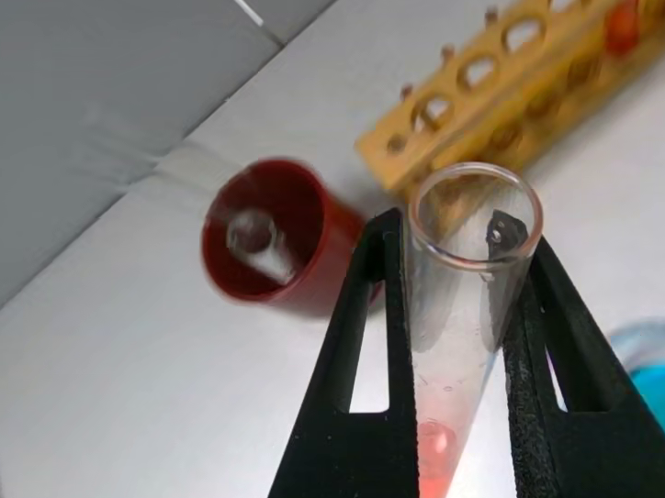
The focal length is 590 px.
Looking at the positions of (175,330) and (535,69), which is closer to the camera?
(535,69)

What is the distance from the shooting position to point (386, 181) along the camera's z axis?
29.5cm

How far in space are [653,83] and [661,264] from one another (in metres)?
0.110

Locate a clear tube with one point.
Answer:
(257, 241)

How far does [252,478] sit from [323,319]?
11.2 centimetres

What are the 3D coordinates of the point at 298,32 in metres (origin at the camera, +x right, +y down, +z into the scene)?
(-0.025, -0.173, 0.478)

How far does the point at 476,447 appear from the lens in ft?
1.054

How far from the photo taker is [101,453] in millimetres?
457

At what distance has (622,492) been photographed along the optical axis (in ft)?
0.213

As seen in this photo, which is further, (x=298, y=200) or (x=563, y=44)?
(x=298, y=200)

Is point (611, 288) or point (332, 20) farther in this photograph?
point (332, 20)

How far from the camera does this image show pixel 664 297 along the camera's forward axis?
29.4cm

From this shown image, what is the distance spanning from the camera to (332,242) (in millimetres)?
307

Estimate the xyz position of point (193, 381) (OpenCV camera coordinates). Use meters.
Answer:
(-0.097, 0.094, 0.433)

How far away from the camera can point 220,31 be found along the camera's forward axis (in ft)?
1.462

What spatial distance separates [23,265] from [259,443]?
0.282 m

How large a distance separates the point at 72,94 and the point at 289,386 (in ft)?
0.831

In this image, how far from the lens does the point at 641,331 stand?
0.292 m
